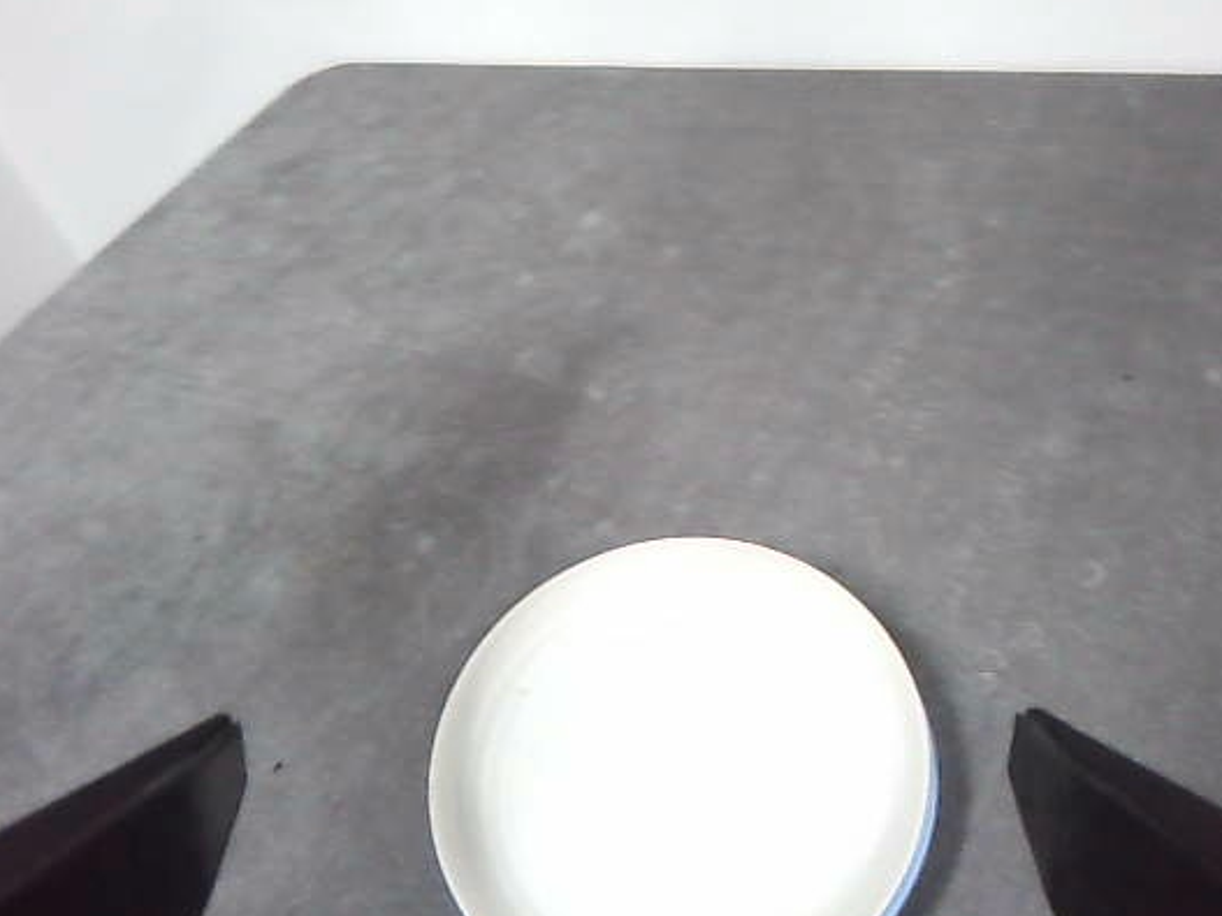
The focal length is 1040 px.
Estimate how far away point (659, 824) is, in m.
0.428
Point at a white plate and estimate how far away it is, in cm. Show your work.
Position in the image: (682, 782)
Edges: (459, 906), (904, 667)
Span in the image = √((904 − 459)² + (906 − 667)²) = 505 px
True span ≈ 20.2 cm
Distance from the camera = focal length × true span / span in the image = 1040 × 20.2 / 505 = 41.6 cm
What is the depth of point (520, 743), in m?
0.459
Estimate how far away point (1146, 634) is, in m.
0.434
